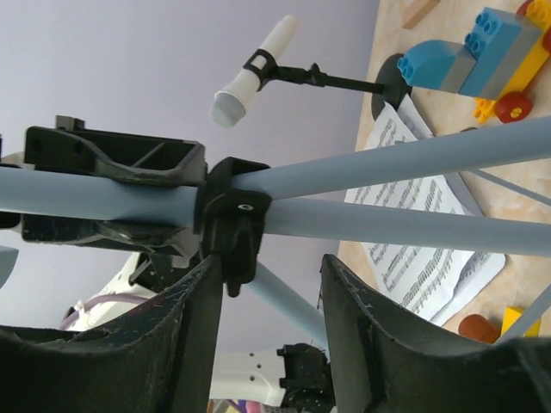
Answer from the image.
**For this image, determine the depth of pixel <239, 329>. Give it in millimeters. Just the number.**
853

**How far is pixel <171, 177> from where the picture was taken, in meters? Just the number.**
0.155

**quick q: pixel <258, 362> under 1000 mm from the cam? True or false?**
True.

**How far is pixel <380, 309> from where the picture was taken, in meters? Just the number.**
0.089

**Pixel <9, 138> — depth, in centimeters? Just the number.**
69.3

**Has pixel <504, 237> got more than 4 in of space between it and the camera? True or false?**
True.

